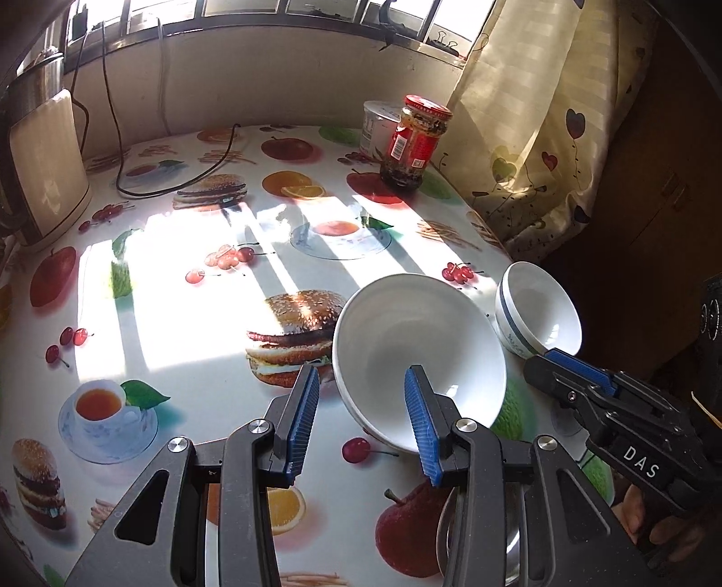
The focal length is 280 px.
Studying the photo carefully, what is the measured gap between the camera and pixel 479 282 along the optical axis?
30.7 centimetres

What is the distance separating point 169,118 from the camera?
0.32m

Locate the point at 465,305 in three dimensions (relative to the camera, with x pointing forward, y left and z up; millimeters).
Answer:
(169, -68, -1)

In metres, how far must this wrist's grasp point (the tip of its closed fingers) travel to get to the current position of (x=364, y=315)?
0.04

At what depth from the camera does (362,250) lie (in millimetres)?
286

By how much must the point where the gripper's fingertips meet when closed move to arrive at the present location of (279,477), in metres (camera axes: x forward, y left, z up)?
(-0.069, 0.021, -0.012)

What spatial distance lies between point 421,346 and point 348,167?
1.047 feet

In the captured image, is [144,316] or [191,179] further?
[191,179]

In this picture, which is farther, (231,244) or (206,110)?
(206,110)

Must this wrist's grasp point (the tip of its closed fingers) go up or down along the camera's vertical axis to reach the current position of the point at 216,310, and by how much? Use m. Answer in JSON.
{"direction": "up", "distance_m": 0.029}

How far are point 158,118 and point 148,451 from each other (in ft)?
1.68

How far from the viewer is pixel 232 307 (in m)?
0.21

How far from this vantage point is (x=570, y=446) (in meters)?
0.21

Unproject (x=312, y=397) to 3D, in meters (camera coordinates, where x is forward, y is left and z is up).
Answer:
(0.104, 0.019, -0.037)

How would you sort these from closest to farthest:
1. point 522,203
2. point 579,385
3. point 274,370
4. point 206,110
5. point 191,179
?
1. point 579,385
2. point 274,370
3. point 191,179
4. point 206,110
5. point 522,203

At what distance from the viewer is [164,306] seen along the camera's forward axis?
0.19 metres

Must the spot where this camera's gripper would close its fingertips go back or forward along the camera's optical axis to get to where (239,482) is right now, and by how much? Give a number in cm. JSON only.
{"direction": "back", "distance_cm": 7.9}

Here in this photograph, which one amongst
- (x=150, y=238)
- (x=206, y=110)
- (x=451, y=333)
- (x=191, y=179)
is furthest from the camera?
(x=206, y=110)

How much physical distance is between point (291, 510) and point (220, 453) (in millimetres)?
122

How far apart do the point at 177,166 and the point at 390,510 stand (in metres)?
0.47

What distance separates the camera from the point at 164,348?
0.577 feet

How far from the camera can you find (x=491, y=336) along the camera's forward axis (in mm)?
165

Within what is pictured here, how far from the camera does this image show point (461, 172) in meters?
0.49

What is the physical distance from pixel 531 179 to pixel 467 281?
0.38 metres

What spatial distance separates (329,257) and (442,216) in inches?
7.67

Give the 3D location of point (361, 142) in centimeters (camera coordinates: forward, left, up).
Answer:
(41.7, -0.3, 27.5)

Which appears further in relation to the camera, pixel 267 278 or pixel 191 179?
pixel 191 179
